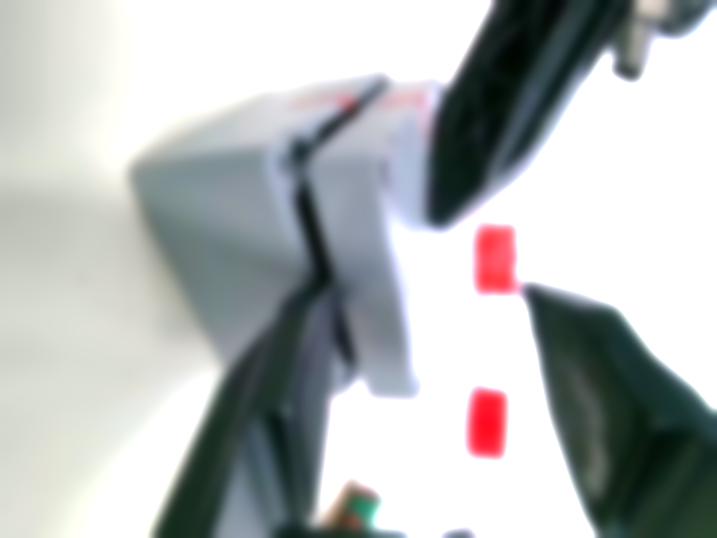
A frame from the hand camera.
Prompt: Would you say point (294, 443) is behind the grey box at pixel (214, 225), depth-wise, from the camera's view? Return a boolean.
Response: False

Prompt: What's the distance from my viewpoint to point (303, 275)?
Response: About 95 mm.

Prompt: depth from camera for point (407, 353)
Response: About 103 mm.

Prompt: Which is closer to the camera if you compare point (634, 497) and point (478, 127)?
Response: Point (634, 497).

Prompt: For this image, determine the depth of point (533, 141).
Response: About 99 mm.

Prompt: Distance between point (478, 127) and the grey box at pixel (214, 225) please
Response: About 63 mm.

